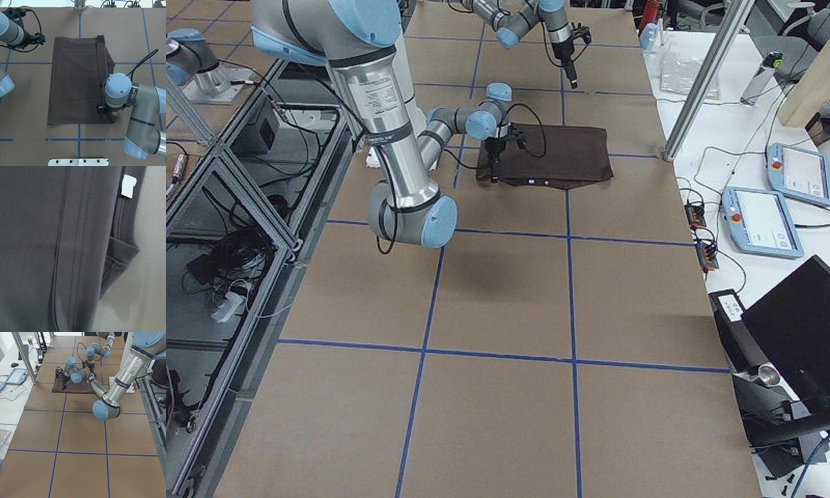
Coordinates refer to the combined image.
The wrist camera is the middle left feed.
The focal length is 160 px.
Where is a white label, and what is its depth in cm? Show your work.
Location: (129, 185)
Edge pixels: (125, 196), (130, 176)
Apparent span = sqrt((130 - 125)**2 + (196 - 176)**2) = 21 px
Real span ~ 1.9 cm
Depth = focal length * real span / apparent span = 160 * 1.9 / 21 = 14.5 cm
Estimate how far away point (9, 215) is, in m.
0.143
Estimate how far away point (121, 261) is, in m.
0.154
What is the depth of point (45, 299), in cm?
15.2
